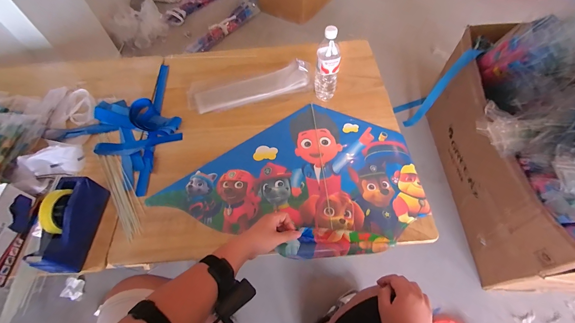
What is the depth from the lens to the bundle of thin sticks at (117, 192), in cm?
74.4
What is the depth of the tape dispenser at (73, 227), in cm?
61.7
